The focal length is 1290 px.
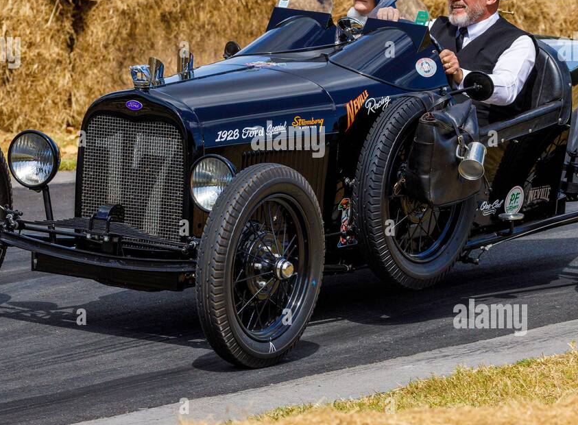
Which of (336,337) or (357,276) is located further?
(357,276)

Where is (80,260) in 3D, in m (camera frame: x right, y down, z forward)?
(-0.98, 0.23, 6.06)

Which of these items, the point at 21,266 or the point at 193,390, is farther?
the point at 21,266

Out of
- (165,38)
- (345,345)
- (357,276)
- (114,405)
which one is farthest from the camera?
(165,38)

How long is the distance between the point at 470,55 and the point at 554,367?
7.45 feet

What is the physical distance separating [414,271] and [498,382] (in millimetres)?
1069

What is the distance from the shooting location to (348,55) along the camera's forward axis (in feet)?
22.7

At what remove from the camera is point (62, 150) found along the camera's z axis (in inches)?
518

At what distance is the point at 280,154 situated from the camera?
6.43 meters

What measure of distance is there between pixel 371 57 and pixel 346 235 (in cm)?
98

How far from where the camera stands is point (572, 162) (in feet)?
26.0

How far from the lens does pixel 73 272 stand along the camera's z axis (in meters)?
6.11

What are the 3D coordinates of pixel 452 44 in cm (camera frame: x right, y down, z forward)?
(99, -101, 771)

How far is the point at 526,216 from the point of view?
771cm

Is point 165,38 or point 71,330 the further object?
point 165,38

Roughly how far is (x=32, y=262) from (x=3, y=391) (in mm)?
818

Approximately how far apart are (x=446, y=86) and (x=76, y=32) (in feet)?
27.6

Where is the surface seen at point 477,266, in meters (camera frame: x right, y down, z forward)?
(1.25, 0.36, 8.57)

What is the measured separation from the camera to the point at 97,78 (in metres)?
14.6

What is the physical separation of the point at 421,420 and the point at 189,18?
447 inches

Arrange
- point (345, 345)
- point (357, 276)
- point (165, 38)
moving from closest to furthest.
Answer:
1. point (345, 345)
2. point (357, 276)
3. point (165, 38)

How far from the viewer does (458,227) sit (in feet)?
22.7

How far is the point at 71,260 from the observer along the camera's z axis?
6.09 metres
